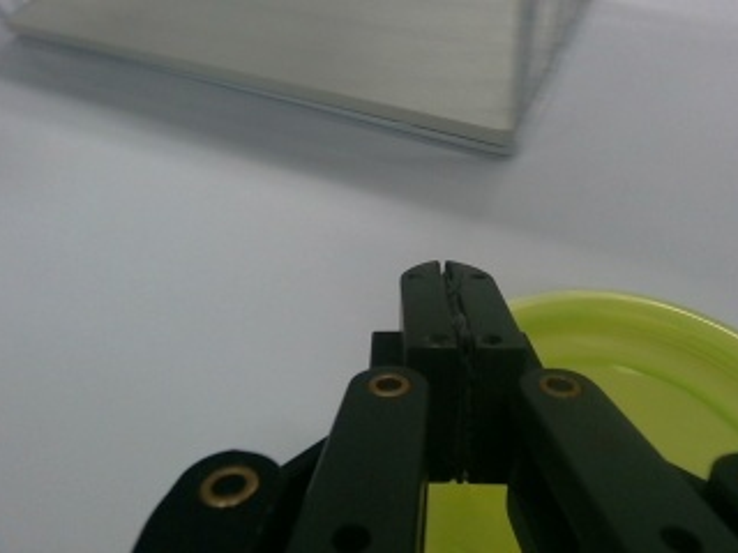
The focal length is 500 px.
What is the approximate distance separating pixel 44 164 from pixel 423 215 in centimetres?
22.9

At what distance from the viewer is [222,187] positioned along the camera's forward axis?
0.881ft

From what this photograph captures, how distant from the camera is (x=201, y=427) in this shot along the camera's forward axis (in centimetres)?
19.5

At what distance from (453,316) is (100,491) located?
0.545ft

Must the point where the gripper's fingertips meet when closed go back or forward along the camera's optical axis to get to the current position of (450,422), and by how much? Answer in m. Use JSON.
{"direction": "back", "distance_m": 0.032}

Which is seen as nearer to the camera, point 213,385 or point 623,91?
point 213,385

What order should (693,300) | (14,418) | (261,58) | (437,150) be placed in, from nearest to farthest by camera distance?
1. (693,300)
2. (14,418)
3. (437,150)
4. (261,58)

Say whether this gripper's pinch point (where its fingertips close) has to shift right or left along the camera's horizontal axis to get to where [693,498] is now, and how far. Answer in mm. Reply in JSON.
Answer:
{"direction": "right", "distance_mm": 17}

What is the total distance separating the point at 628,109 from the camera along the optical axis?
249 mm

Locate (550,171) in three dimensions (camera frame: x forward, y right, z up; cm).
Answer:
(23.6, 8.7, 5.1)

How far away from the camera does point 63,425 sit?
20.7 centimetres

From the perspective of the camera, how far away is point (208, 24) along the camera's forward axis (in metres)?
0.335

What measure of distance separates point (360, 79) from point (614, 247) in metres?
0.161

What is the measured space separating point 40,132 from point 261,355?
23.3cm

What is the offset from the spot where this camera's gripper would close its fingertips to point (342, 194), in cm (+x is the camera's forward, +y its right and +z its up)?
(13.9, -2.9, 4.7)

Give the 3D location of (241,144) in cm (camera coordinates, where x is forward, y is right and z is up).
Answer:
(28.5, -7.1, 7.4)

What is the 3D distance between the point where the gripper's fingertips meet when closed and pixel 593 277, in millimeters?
118

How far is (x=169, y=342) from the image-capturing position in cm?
22.0

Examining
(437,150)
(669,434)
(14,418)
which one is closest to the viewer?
(669,434)

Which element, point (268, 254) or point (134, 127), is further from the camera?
point (134, 127)

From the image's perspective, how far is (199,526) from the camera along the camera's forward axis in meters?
0.052

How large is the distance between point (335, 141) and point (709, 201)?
0.601 ft

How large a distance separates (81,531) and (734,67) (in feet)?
1.195

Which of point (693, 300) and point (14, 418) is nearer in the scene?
point (693, 300)

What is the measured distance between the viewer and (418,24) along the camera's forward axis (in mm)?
297

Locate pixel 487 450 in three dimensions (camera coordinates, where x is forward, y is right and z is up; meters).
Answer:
(0.077, 0.019, -0.027)

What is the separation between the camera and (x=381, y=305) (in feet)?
0.694
